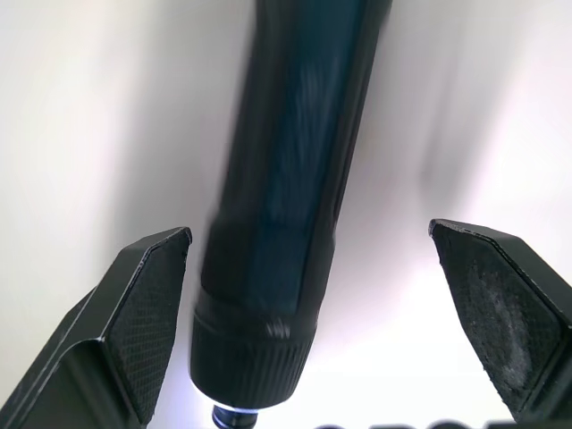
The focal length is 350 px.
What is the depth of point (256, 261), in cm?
8.8
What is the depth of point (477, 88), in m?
0.119
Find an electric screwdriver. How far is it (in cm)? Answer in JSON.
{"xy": [269, 250], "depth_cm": 8.8}
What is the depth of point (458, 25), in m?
0.117
